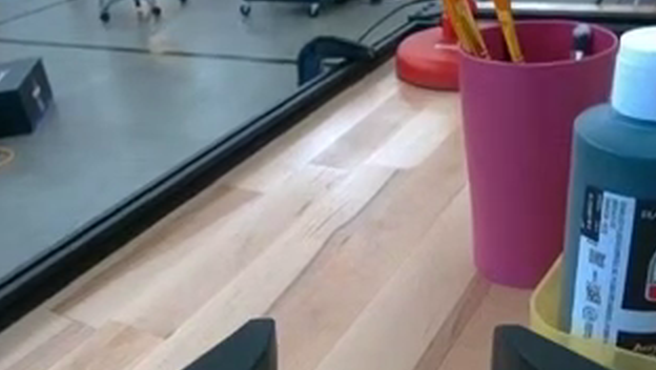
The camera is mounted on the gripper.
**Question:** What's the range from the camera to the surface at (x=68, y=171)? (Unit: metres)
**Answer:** roughly 2.34 meters

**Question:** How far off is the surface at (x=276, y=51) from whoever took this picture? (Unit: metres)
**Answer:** roughly 3.07 meters

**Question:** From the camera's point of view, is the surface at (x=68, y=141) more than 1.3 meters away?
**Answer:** yes

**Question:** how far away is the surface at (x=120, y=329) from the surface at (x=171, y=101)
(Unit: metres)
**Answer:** roughly 2.46 meters

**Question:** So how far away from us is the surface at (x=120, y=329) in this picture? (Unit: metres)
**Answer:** roughly 0.36 meters

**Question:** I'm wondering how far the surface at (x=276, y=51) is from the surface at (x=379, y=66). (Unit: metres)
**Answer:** roughly 2.44 meters

